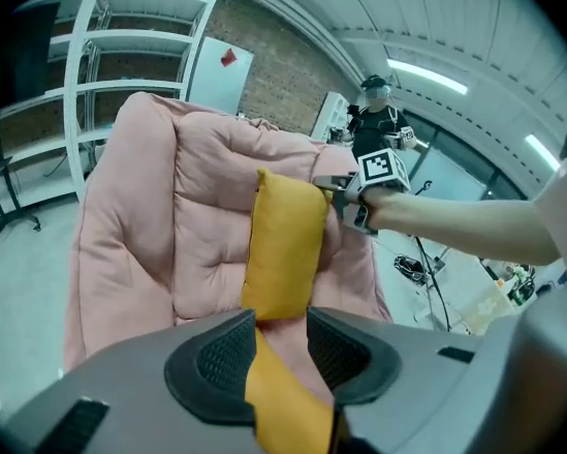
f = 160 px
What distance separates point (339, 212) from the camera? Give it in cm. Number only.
38.8
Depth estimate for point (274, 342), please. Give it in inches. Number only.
13.3
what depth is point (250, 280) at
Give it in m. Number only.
0.334
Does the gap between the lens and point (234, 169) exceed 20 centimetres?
Yes.
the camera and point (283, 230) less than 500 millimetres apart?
Yes.
